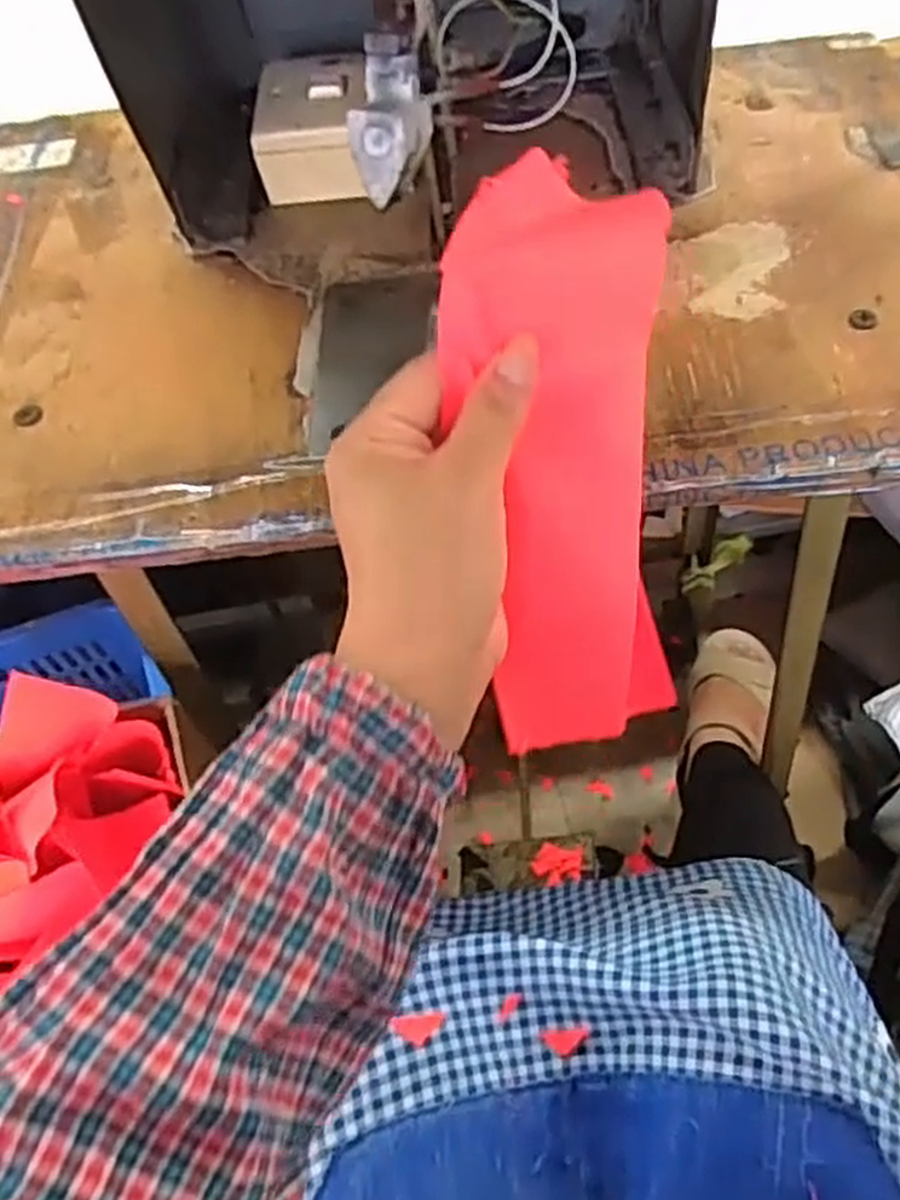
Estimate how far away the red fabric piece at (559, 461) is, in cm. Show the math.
Edges: (536, 147), (540, 751)
Real size: about 22.4 cm
Size in the image = sqrt((540 - 536)^2 + (751 - 147)^2) = 604 px
Focal length: about 950 px
Distance = focal length * real size / size in the image = 950 * 22.4 / 604 = 35.2 cm
